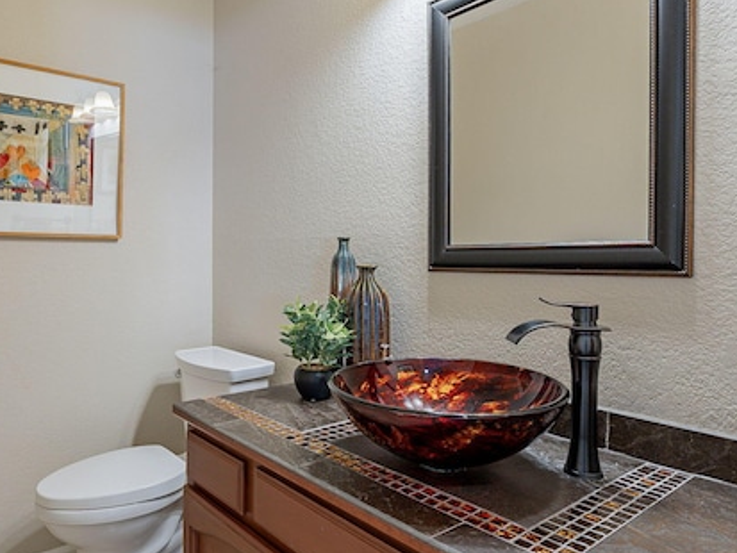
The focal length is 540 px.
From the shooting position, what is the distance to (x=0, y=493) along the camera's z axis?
1.85 m

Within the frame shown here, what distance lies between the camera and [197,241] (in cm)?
237

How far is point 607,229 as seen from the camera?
1219 mm

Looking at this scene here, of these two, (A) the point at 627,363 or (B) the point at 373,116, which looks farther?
(B) the point at 373,116

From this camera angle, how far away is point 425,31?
1530mm

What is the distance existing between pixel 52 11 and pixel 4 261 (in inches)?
38.5

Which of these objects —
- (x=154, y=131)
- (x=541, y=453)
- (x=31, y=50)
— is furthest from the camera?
(x=154, y=131)

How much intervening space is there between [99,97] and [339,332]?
4.66 ft

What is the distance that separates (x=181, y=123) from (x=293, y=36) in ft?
2.22

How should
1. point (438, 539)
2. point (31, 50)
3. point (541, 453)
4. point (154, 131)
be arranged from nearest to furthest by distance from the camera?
point (438, 539)
point (541, 453)
point (31, 50)
point (154, 131)

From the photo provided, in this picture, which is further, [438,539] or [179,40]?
[179,40]

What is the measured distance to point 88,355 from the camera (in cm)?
205

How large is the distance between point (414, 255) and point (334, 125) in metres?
0.56

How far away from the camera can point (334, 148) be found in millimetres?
1819

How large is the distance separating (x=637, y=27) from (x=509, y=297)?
623 millimetres

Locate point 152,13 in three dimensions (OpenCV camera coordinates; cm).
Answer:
(-93, -113, 218)

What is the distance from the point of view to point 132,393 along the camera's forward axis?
2.19m

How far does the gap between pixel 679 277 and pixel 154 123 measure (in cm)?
195

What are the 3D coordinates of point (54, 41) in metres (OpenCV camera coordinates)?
(-1.21, -0.91, 1.91)

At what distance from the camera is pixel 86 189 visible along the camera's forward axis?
1994mm

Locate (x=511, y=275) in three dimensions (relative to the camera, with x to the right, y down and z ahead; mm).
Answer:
(336, -5, 1383)

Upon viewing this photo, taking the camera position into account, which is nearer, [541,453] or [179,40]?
[541,453]

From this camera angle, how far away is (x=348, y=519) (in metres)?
0.92
